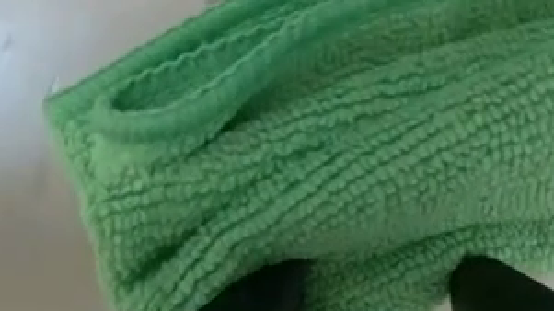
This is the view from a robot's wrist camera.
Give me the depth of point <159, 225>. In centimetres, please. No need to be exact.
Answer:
9 centimetres.
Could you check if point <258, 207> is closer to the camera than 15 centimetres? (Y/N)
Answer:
Y.
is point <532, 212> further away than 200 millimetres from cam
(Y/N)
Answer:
N.
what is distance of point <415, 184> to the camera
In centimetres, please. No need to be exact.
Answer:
9 centimetres.
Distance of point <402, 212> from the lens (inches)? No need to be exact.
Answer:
4 inches.
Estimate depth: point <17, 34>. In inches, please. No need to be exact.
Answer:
4 inches.
